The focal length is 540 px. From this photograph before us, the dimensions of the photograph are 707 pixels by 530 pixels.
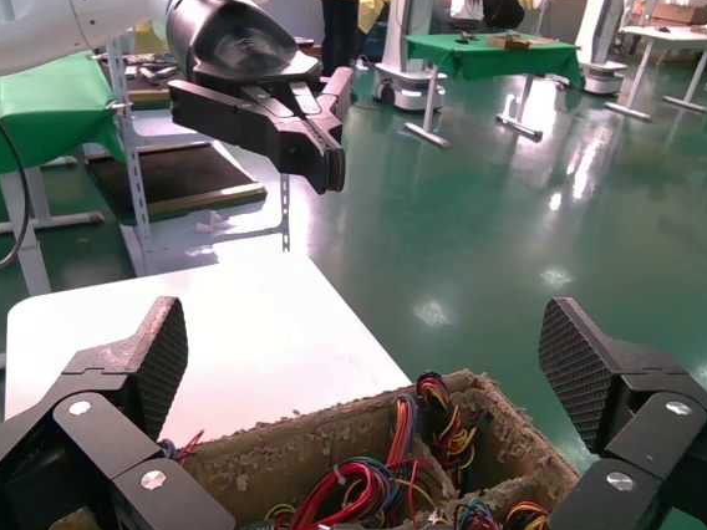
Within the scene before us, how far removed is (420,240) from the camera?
2551 mm

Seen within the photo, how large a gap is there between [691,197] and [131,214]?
287.4 centimetres

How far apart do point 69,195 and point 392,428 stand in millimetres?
3026

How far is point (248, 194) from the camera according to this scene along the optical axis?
1979 millimetres

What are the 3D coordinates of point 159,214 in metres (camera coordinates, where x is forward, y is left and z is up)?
(1.838, 0.666, 0.173)

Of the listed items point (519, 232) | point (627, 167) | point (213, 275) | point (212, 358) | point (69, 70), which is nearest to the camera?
point (212, 358)

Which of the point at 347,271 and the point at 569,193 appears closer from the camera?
the point at 347,271

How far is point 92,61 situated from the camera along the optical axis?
69.69 inches

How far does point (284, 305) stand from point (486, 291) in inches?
54.04

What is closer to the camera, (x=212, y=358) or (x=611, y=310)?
(x=212, y=358)

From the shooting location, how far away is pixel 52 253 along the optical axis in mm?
2432

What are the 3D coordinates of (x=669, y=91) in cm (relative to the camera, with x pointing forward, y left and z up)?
(481.4, -270.4, 149.1)

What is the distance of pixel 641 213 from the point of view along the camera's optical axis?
2.86 metres

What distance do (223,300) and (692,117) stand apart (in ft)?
14.51

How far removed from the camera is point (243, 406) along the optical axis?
0.79 m

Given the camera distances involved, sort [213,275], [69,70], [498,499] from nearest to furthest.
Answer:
1. [498,499]
2. [213,275]
3. [69,70]

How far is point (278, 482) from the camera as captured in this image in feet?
1.41

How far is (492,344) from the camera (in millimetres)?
1938

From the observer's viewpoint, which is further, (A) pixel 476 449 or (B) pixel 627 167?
(B) pixel 627 167

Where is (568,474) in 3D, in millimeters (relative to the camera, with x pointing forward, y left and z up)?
(397, -156, -153)

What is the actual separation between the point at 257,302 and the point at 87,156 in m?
1.62

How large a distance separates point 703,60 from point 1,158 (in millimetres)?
4890

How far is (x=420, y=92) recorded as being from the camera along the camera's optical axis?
3.85 m
